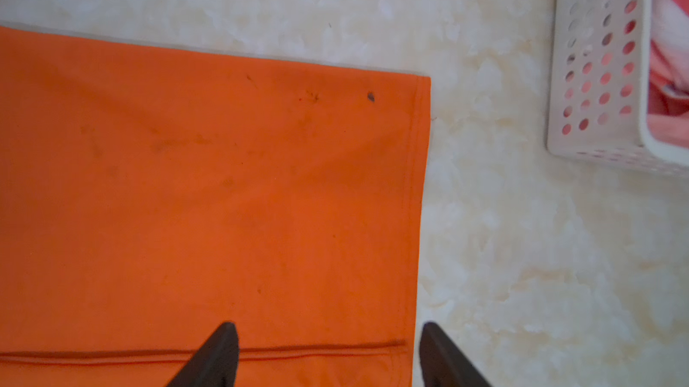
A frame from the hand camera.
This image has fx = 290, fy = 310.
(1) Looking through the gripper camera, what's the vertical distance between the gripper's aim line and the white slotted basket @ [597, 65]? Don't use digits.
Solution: Sixty-three millimetres up
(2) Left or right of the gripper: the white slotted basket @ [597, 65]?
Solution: Right
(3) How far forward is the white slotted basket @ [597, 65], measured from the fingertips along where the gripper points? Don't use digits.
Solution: One hundred seventy-four millimetres
